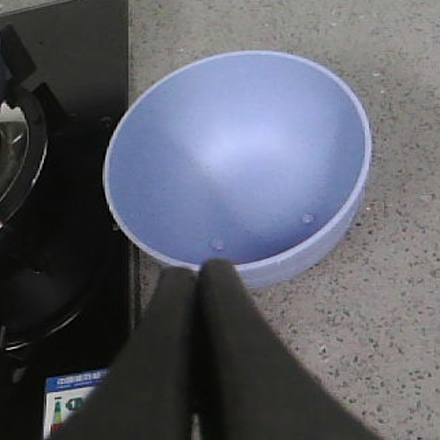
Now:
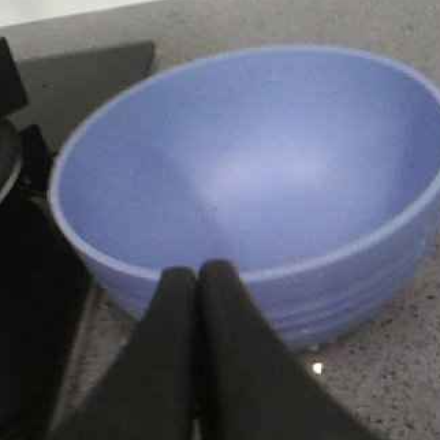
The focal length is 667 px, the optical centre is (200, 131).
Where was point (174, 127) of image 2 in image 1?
[173, 117]
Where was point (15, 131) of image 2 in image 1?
[33, 96]
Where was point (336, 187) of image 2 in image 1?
[293, 149]
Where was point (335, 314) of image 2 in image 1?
[301, 270]
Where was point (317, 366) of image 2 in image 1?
[290, 280]
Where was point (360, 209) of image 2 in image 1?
[310, 167]
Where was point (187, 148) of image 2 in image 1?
[184, 129]
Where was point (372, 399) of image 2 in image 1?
[324, 299]
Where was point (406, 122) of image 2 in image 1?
[339, 115]
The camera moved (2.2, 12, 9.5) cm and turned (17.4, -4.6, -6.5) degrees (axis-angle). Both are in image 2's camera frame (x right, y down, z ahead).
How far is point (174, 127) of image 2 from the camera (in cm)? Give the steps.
In image 1: (173, 117)
Lens distortion: small
With the camera's turn undone = (173, 117) rotated by (-17.4, 4.6, 6.5) degrees = (217, 324)
Disparity in y = 324 - 127 = 197 px
Pixels from centre = 324 - 131 = 193 px
Depth = (focal length × move down - pixels from centre × move ahead) / disparity = (667 × 12 - 193 × 9.5) / 197 = (8004 - 1833.5) / 197 = 6170.5 / 197 = 31.3 cm
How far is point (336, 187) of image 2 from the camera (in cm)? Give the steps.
In image 1: (293, 149)
Lens distortion: small
With the camera's turn undone = (293, 149) rotated by (-17.4, 4.6, 6.5) degrees = (341, 376)
Disparity in y = 376 - 187 = 189 px
Pixels from centre = 376 - 131 = 245 px
Depth = (focal length × move down - pixels from centre × move ahead) / disparity = (667 × 12 - 245 × 9.5) / 189 = (8004 - 2327.5) / 189 = 5676.5 / 189 = 30.0 cm
